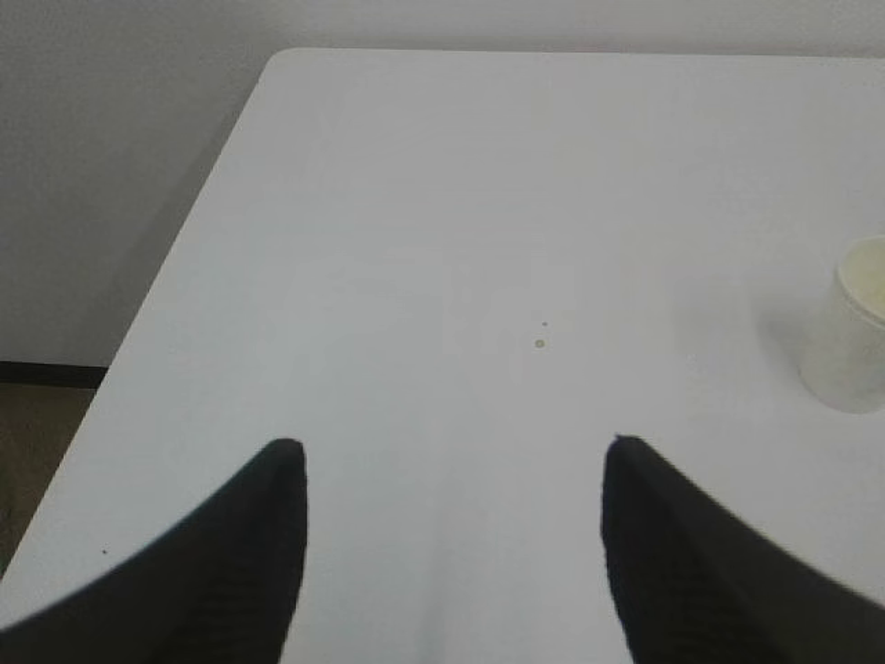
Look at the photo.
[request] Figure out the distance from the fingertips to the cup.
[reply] 34.3 centimeters
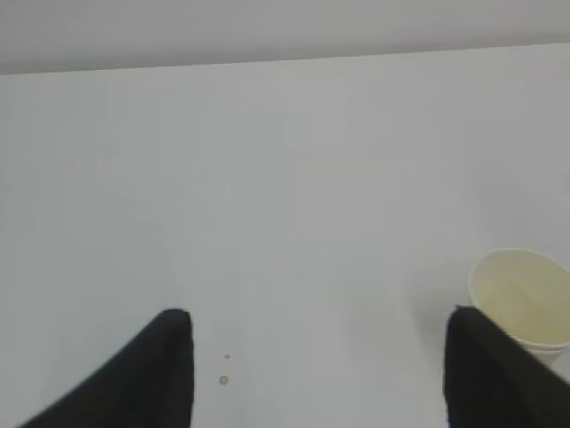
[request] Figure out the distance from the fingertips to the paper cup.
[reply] 31.4 centimeters
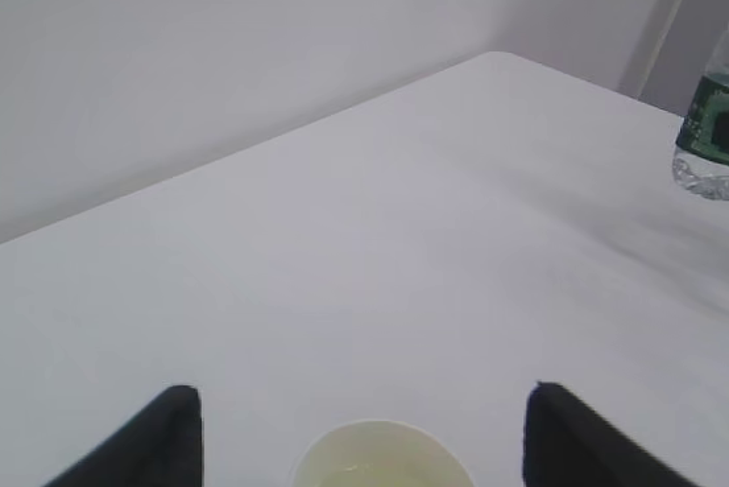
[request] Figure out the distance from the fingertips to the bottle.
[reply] 42.4 centimeters
